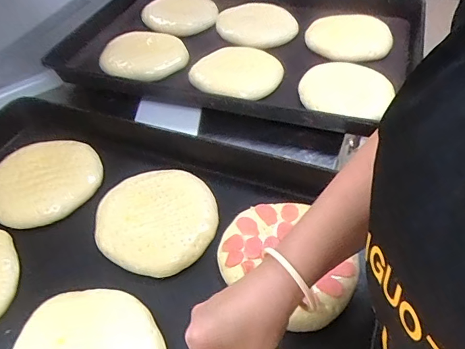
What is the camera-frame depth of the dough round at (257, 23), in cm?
82.7
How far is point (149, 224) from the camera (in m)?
0.50
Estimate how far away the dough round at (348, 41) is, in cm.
79.3
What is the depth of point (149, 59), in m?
0.73
